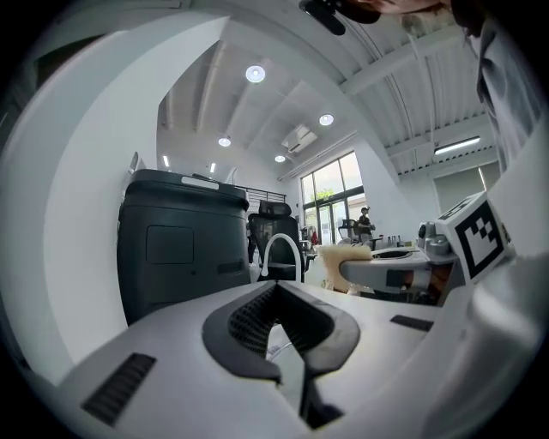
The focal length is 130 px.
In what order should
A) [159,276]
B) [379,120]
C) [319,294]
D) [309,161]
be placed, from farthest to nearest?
1. [309,161]
2. [379,120]
3. [159,276]
4. [319,294]

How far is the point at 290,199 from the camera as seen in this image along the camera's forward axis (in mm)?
6899

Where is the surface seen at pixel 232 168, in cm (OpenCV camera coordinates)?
(-185.3, -226.6, 546.3)

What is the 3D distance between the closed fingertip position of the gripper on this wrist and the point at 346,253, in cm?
9.8

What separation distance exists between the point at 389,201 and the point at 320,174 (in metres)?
3.27

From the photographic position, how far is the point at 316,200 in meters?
5.88

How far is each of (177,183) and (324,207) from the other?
19.202 ft

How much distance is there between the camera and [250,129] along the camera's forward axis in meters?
4.48

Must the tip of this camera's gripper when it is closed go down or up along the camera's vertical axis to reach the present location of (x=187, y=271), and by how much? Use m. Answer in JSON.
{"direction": "down", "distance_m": 0.125}

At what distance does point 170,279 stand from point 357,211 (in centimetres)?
528.3

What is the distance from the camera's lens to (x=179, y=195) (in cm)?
38.8

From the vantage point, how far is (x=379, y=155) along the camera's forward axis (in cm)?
202.5

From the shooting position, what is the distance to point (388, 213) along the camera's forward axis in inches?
127.26

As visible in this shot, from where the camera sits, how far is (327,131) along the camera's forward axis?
448.9cm

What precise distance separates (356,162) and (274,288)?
5.67 metres

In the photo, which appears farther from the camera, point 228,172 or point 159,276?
point 228,172

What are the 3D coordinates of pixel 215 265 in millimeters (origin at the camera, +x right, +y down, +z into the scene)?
(-218, 175, 444)

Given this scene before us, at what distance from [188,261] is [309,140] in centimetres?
593.7

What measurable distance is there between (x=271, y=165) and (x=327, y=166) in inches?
112.35

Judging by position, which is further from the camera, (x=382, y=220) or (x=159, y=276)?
(x=382, y=220)

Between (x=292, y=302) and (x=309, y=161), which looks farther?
(x=309, y=161)

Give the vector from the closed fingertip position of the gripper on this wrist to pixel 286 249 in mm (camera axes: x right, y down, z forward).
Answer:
(103, 219, 990)

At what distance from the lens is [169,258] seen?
1.121ft

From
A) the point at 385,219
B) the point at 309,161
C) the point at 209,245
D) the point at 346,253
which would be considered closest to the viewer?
the point at 346,253

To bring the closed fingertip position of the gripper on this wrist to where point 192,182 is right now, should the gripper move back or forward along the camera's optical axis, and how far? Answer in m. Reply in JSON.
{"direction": "forward", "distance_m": 0.262}

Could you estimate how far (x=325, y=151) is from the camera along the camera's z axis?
4.76 m

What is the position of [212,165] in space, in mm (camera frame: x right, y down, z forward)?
(-2645, -2267, 5014)
